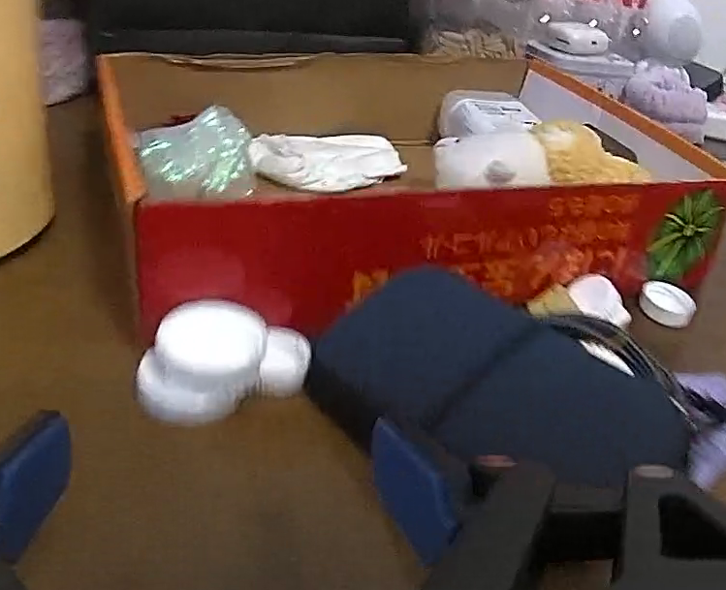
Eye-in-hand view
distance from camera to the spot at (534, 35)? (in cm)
64.6 centimetres
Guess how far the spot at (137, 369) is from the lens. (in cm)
28.5 centimetres
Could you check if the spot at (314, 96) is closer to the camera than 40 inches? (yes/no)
yes
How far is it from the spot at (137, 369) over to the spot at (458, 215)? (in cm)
14.9 centimetres
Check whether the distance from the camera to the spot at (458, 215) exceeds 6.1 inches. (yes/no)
yes
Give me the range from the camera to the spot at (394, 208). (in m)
0.290 metres
